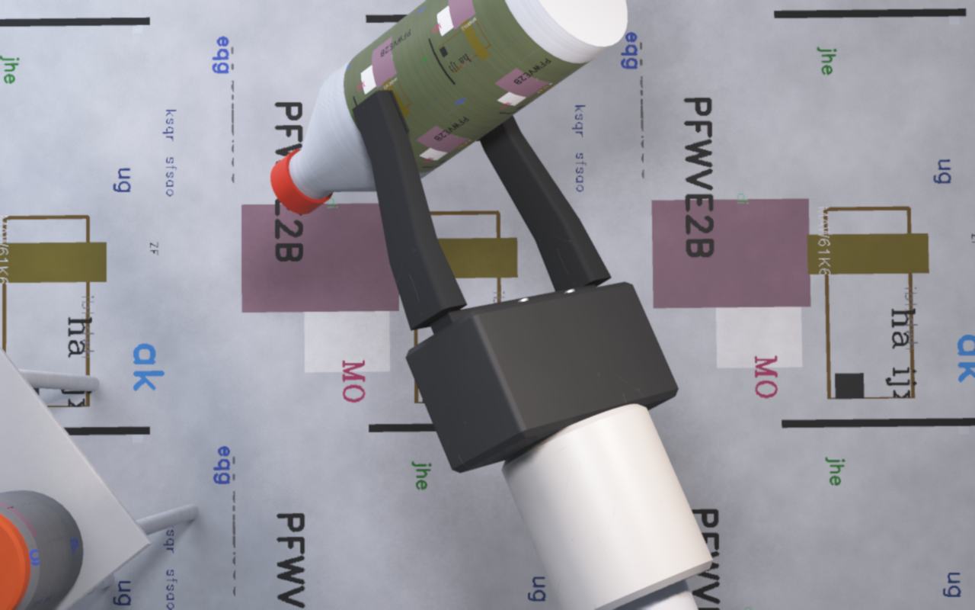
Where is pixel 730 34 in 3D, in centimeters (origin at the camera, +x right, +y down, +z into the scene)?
(16.2, -18.0, 130.2)

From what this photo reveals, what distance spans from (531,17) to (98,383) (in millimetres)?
557

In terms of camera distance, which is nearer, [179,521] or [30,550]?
[30,550]

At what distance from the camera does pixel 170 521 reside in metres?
1.172

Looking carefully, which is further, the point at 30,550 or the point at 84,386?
the point at 84,386

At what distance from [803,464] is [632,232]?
0.189 m

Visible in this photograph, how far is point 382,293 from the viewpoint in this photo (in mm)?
1293

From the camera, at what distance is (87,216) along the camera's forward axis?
1297 millimetres

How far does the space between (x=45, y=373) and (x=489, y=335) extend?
15.71 inches

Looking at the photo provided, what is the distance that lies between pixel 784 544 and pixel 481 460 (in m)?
0.486

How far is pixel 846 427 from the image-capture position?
4.224 ft

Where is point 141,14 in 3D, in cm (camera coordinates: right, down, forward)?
(-23.1, -19.4, 130.4)

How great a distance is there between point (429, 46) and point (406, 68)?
0.017m

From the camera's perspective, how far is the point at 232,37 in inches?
51.29

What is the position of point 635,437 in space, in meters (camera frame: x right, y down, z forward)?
(0.065, 0.058, 0.860)

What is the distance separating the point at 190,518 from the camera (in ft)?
4.108

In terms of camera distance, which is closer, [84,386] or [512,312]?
[512,312]

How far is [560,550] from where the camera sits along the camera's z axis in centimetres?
85.4

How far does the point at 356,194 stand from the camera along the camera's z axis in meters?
1.297

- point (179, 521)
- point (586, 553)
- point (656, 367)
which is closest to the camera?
point (586, 553)

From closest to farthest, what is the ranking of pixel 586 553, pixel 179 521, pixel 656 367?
1. pixel 586 553
2. pixel 656 367
3. pixel 179 521

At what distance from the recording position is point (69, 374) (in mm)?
1211

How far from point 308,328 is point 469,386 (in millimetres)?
461
